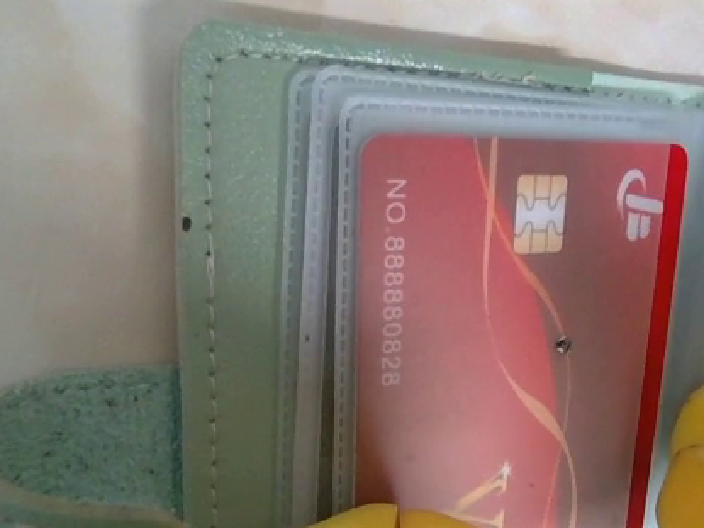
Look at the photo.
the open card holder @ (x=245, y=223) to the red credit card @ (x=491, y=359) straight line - 3.8 centimeters.
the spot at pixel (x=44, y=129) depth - 7.7 centimeters.
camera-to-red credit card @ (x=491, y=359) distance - 9.1 centimeters.
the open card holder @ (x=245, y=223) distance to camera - 7.9 centimeters.
